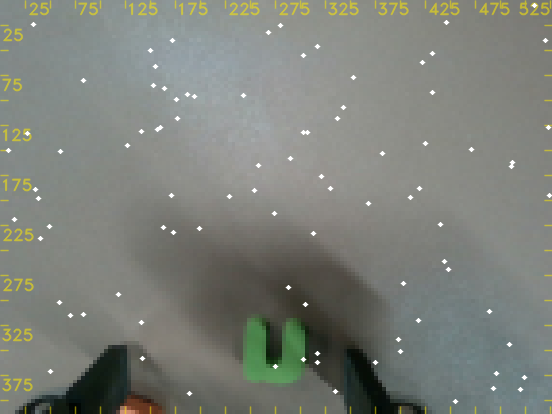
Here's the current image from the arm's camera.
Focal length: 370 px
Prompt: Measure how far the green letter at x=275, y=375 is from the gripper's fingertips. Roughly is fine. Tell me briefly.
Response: Something like 3 cm.

